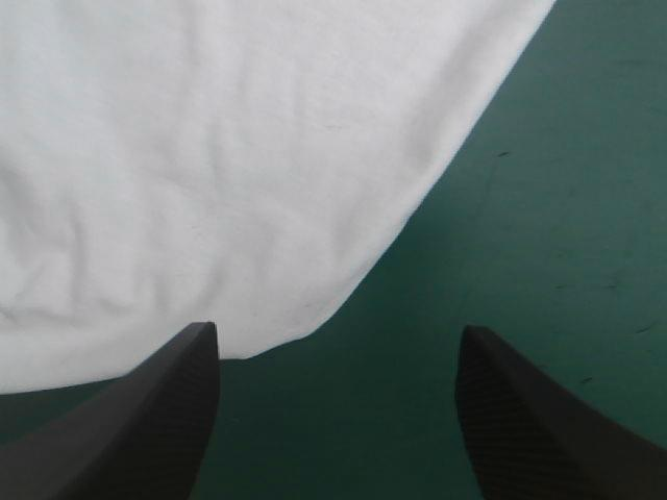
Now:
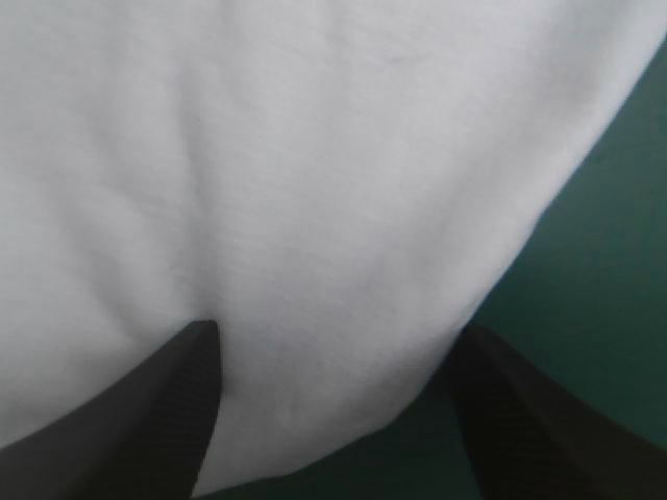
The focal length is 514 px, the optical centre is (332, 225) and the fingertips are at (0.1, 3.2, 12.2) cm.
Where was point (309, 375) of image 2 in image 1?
[265, 296]
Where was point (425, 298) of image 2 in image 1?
[337, 260]
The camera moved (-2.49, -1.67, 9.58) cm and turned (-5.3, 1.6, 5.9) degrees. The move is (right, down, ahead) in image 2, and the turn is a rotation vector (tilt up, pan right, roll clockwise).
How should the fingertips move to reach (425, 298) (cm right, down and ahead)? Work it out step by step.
In image 1: (337, 260)
Lens distortion: small
Corrected for the turn = (337, 260) rotated by (5.3, -1.6, -5.9) degrees = (324, 213)
Shift in x = 324 − 425 = -101 px
Pixels from centre = 324 − 332 = -8 px
Depth = (focal length × move right − pixels from centre × move ahead) / shift = (514 × (-2.49) − (-8) × 9.58) / (-101) = (-1279.86 − (-76.64)) / (-101) = -1203.22 / (-101) = 11.9 cm
Right of the camera = (x − centre x) × depth / focal length = (425 − 332) × 11.9 / 514 = 2.2 cm
Down from the camera = (y − centre y) × depth / focal length = (298 − 225) × 11.9 / 514 = 1.7 cm
Offset = (right, down, depth) − fingertips = (2.2, 1.7, 11.9) − (0.1, 3.2, 12.2) = (2.1, -1.5, -0.3) cm
Between the fingers? maybe
